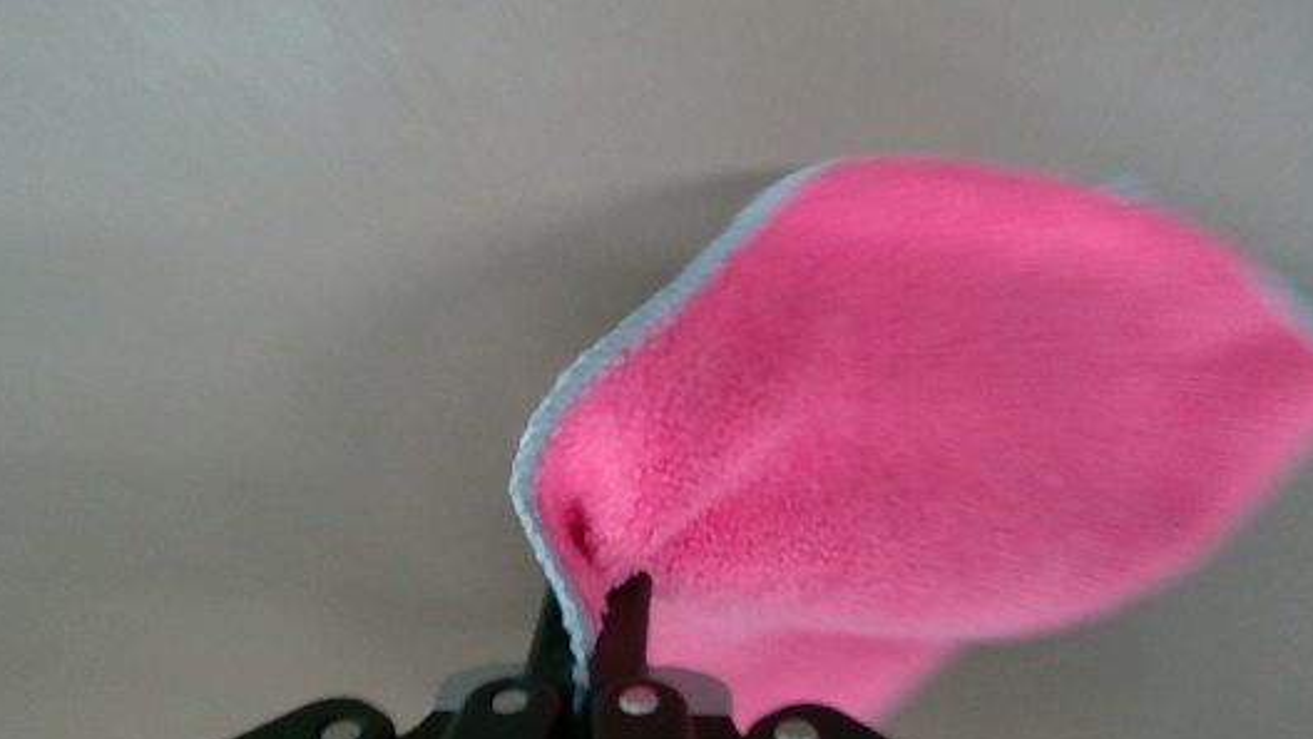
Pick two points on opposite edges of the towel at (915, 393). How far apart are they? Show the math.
Actual size ≈ 13.0 cm
Edge pixels: (812, 168), (1028, 636)
Apparent size = √((1028 − 812)² + (636 − 168)²) = 515 px
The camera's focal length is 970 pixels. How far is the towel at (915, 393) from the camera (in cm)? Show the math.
Depth = focal length × actual size / apparent size = 970 × 13.0 / 515 = 24.5 cm
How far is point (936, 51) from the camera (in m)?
0.26
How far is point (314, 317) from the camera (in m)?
0.27
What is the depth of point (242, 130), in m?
0.27
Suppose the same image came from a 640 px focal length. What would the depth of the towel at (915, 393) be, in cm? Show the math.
Depth = focal length × actual size / apparent size = 640 × 13.0 / 515 = 16.2 cm
